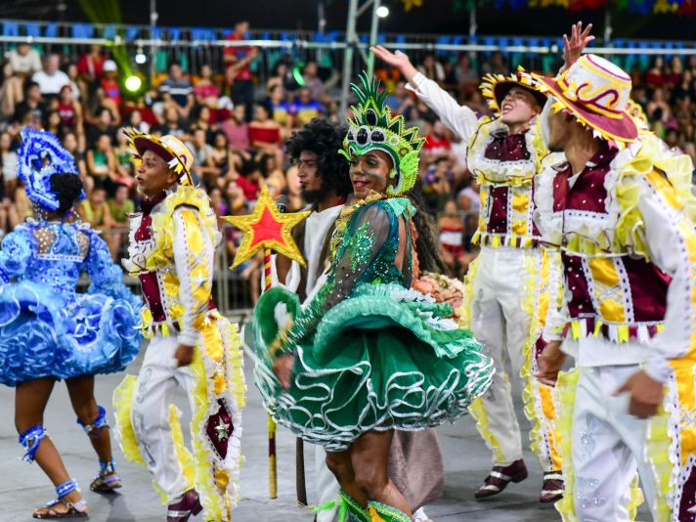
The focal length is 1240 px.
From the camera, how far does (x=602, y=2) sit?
17.4 metres

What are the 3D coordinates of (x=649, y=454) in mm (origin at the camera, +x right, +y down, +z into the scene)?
(1038, 664, 4278)

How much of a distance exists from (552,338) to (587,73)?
3.30ft

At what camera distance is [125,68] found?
49.1 ft

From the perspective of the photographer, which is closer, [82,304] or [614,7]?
[82,304]

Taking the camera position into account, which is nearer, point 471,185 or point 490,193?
point 490,193

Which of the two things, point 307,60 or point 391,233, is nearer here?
point 391,233

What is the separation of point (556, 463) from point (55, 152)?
331 cm

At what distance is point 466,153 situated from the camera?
729 cm

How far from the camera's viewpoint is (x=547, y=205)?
15.0ft

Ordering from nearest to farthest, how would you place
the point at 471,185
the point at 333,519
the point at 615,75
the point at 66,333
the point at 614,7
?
the point at 615,75 < the point at 333,519 < the point at 66,333 < the point at 471,185 < the point at 614,7

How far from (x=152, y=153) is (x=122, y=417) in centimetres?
133

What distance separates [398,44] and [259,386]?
11773 mm

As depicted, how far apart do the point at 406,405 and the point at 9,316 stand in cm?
285

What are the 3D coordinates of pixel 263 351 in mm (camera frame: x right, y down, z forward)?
(-332, 355, 4888)

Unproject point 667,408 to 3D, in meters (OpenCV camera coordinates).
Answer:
(1.10, 0.51, 4.27)

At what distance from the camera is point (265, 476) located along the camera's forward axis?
7.45 metres

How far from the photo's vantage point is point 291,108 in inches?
623

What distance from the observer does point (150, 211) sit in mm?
6198

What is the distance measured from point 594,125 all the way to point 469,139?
297 cm

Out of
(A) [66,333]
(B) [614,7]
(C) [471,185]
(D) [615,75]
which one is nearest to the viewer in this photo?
(D) [615,75]

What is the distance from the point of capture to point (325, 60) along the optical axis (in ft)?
53.8

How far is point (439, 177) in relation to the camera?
608 inches
